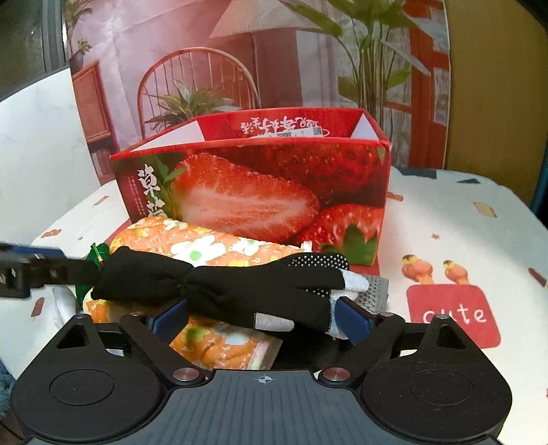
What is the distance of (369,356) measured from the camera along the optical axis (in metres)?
0.063

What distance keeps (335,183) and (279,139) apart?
0.192 ft

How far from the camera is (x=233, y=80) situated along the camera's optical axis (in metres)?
0.572

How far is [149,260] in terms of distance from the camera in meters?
0.176

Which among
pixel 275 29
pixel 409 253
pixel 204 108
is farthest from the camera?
pixel 204 108

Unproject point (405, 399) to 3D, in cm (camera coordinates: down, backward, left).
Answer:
(3.6, -4.3, -3.2)

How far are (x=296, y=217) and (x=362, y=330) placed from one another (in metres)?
0.149

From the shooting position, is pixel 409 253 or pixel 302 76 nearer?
pixel 409 253

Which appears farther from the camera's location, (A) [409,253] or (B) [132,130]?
(B) [132,130]

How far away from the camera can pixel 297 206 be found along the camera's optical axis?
227mm

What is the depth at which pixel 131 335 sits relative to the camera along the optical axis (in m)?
0.071

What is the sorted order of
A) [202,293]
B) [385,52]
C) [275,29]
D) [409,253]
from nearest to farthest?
1. [202,293]
2. [409,253]
3. [385,52]
4. [275,29]

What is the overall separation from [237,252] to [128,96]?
30.02 inches

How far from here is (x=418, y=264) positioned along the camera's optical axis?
0.762ft

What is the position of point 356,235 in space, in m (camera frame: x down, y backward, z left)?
(-0.004, -0.227, -0.088)

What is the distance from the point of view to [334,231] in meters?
0.231

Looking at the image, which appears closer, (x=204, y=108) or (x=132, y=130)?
(x=204, y=108)

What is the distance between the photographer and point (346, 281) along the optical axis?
6.62 inches

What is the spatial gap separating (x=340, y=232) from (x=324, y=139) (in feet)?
0.286

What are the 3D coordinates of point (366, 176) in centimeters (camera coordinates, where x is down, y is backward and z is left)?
(-5.1, -19.1, -8.5)

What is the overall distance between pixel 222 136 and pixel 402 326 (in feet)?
1.426

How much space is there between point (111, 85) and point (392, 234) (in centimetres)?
90.9

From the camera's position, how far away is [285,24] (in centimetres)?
45.0
